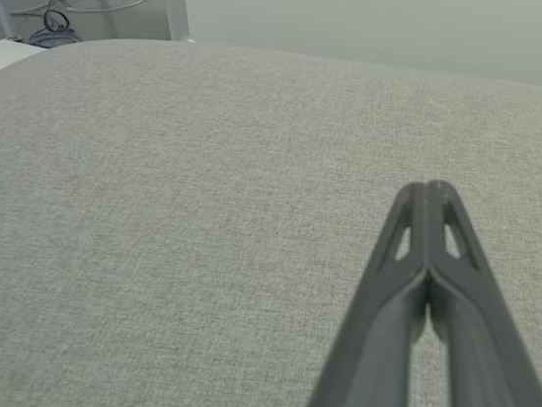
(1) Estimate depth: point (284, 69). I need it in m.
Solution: Roughly 0.423 m.
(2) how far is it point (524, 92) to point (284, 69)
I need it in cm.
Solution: Roughly 21.7 cm in a straight line.
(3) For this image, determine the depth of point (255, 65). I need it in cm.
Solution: 43.2 cm or so.
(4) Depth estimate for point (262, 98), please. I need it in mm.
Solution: I'd estimate 376 mm.
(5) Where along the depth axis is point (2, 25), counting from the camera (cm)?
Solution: It's about 133.9 cm away.
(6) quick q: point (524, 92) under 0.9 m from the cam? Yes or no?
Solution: Yes
